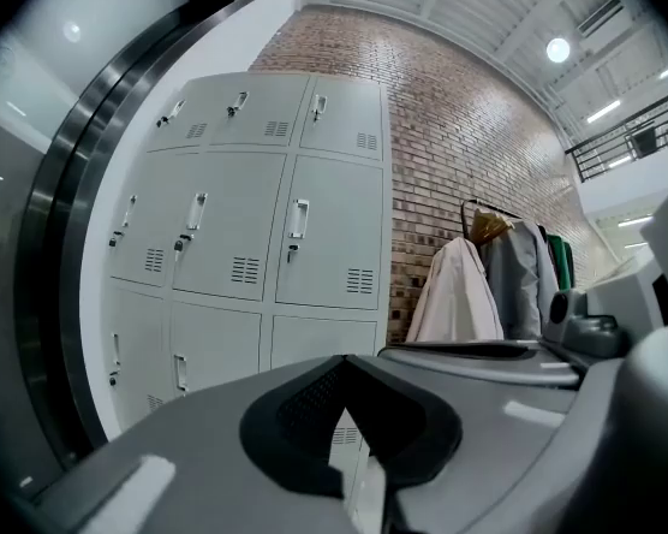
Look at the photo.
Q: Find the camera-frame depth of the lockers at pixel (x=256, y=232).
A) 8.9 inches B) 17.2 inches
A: B
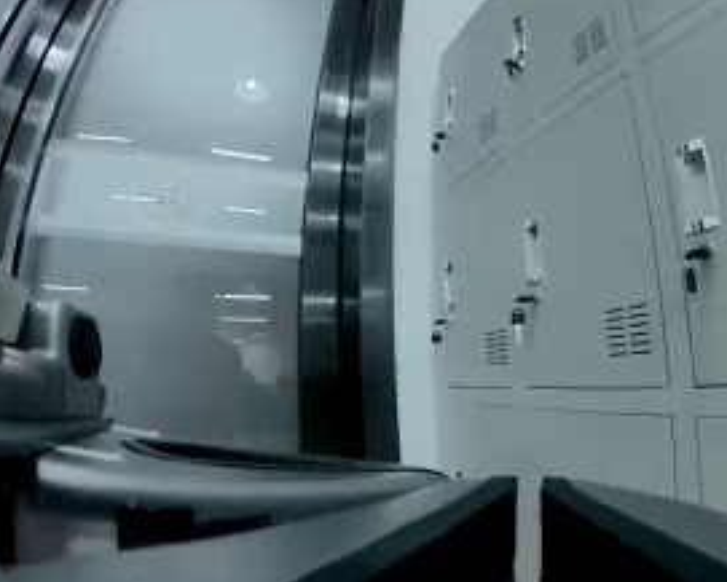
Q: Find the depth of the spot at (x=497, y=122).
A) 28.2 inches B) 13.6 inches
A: A
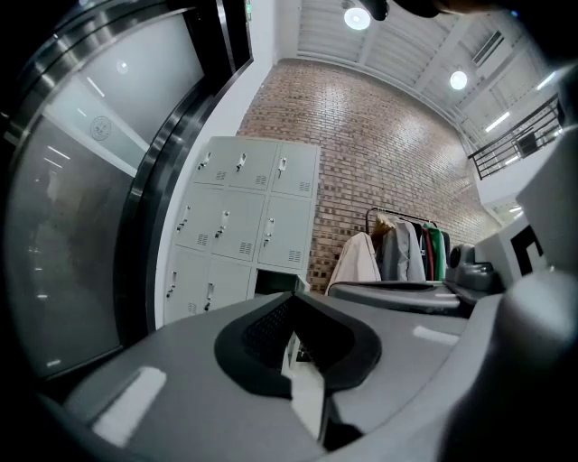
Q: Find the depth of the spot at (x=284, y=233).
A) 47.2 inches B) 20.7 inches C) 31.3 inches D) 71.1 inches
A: C
